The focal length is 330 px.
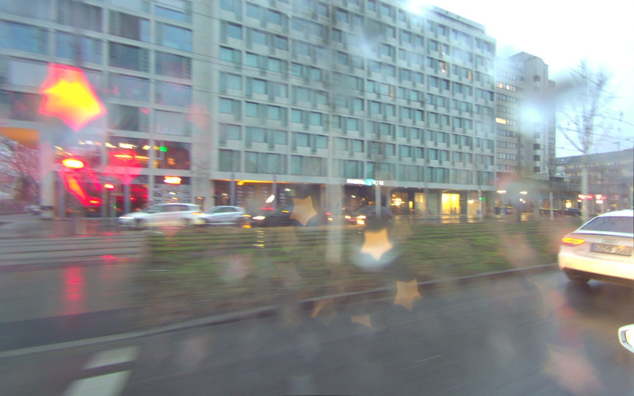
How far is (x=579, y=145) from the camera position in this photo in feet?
36.7

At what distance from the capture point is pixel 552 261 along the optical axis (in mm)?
5340

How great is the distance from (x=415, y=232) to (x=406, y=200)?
36.8 m

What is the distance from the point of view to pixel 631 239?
4574mm

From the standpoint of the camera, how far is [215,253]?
7.87m

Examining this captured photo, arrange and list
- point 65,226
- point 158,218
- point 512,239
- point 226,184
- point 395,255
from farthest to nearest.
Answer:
1. point 226,184
2. point 158,218
3. point 65,226
4. point 512,239
5. point 395,255

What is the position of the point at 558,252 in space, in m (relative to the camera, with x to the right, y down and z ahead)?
(3.91, 0.82, 5.31)

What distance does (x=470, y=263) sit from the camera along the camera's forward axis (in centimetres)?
717

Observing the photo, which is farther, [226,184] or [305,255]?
[226,184]

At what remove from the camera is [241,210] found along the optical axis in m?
25.5

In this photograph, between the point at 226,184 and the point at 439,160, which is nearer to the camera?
the point at 226,184

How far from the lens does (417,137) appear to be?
1992 inches

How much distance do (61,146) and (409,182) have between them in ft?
143

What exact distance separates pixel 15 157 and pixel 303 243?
458 inches

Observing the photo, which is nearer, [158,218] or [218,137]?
[158,218]

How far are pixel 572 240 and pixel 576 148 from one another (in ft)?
26.6

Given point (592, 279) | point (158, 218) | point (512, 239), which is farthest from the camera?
point (158, 218)

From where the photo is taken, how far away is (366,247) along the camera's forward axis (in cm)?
956

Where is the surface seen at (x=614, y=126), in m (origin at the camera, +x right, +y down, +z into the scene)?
(9.86, -2.36, 10.87)

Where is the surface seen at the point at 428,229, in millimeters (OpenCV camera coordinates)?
(5197, 1335, 15494)

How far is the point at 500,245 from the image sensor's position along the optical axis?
10.3m

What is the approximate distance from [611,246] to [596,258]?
527 mm

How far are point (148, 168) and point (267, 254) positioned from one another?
31.7 m
